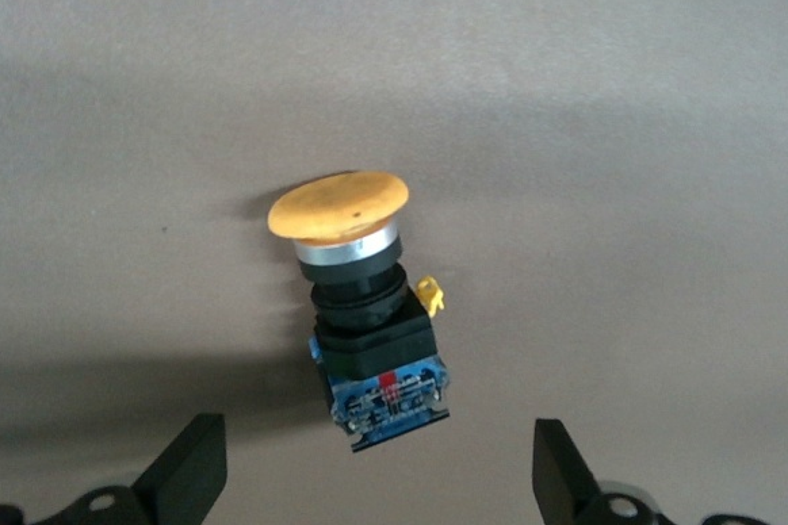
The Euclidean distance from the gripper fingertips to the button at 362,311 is 0.050 meters.
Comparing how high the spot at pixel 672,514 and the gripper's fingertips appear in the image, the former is lower.
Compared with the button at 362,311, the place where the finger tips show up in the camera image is lower.
